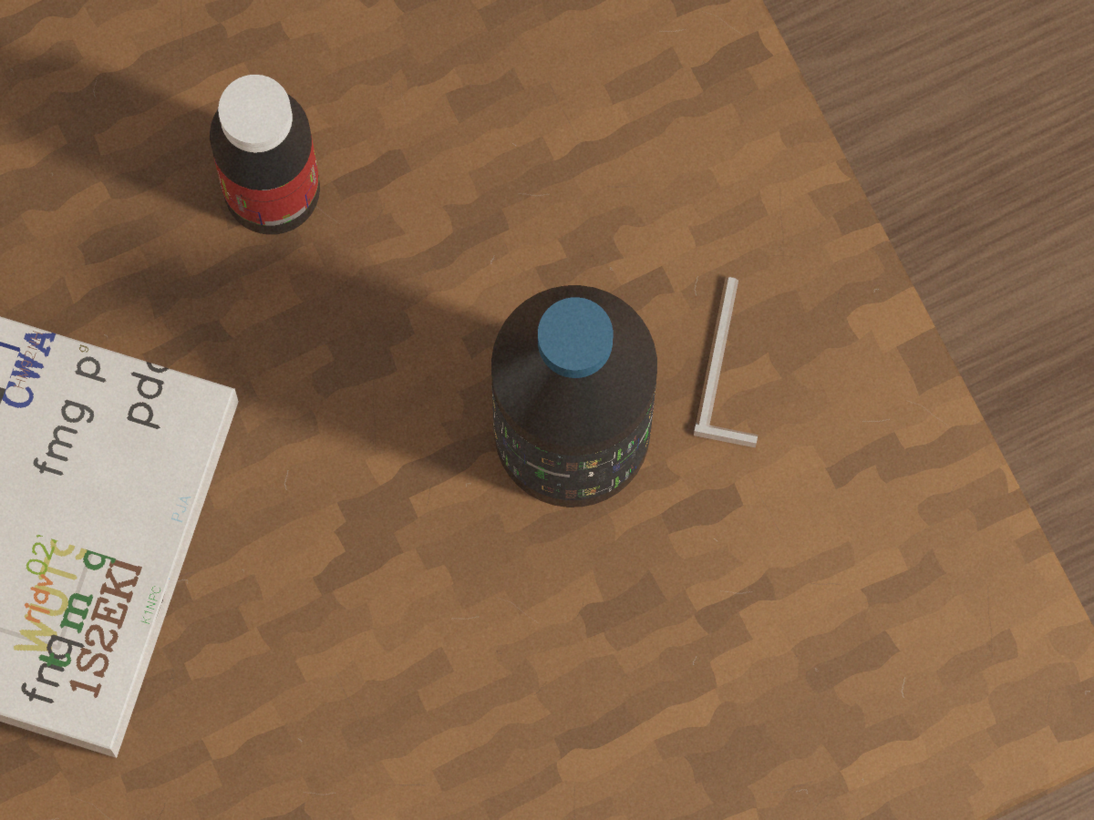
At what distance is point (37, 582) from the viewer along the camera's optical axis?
1.800 metres

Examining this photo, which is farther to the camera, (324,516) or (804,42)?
(804,42)

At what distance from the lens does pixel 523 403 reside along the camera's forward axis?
171.2 cm

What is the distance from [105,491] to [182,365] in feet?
0.241

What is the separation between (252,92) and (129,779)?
301 mm

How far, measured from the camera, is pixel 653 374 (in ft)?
5.652

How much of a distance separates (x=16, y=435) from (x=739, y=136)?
34.6 cm

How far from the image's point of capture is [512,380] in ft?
5.619

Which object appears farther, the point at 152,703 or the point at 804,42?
the point at 804,42

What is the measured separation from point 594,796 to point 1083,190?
1.146m

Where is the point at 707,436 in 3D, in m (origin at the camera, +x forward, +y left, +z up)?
(1.838, -0.070, -0.012)

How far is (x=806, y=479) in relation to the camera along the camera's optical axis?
1.837m

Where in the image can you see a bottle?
(264, 156)

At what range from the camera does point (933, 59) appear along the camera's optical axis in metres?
2.874

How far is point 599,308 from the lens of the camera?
1678 millimetres

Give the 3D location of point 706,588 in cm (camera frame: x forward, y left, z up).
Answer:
(182.6, -6.9, -7.7)

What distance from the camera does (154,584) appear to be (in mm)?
1800
